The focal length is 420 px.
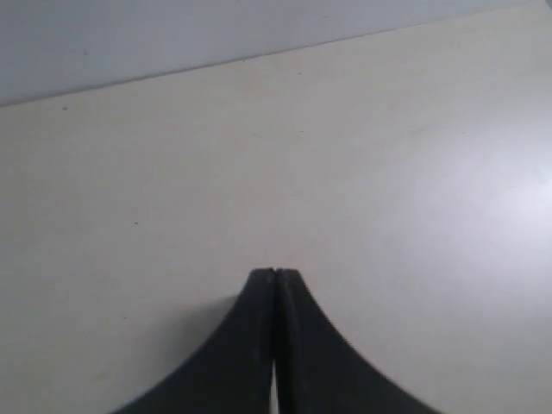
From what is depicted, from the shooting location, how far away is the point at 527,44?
678 millimetres

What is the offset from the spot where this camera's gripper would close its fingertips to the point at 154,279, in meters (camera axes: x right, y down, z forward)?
(-0.092, 0.037, 0.203)

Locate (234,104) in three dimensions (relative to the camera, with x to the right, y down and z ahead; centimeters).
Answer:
(-3.9, -8.2, 41.8)

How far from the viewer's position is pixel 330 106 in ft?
1.525

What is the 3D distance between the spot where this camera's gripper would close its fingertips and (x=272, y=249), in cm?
25.0

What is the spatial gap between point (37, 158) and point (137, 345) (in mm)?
160

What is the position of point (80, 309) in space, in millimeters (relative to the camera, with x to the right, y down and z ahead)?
(-134, 84, 297)

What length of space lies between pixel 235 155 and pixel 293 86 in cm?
11.5

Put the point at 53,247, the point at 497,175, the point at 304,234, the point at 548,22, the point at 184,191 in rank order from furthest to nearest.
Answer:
1. the point at 548,22
2. the point at 497,175
3. the point at 304,234
4. the point at 184,191
5. the point at 53,247

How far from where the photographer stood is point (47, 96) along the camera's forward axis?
35.1 cm

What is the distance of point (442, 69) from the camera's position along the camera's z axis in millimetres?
567

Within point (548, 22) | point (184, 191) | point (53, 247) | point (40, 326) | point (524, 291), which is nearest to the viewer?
point (40, 326)

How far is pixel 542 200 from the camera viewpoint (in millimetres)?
530

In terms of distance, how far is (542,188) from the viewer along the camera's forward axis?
0.541 meters

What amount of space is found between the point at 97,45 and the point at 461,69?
47.1 cm

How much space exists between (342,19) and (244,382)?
457 millimetres

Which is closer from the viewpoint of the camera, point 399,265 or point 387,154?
point 399,265

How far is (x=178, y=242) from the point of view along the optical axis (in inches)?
13.40

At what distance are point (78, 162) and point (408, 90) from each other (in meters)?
0.384

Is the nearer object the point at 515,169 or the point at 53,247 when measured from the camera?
the point at 53,247

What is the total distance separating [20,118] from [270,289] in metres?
0.316

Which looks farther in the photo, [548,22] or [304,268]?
[548,22]

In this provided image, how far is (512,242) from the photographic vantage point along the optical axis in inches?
18.88

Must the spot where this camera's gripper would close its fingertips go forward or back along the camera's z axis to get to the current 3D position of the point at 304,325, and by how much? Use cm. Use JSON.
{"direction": "back", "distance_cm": 3.4}

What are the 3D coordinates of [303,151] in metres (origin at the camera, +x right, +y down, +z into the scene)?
(0.029, -0.037, 0.426)

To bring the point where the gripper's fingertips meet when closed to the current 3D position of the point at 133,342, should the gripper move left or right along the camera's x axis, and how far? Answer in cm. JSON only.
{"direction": "left", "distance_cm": 10.0}

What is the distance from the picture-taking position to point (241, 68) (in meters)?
0.440
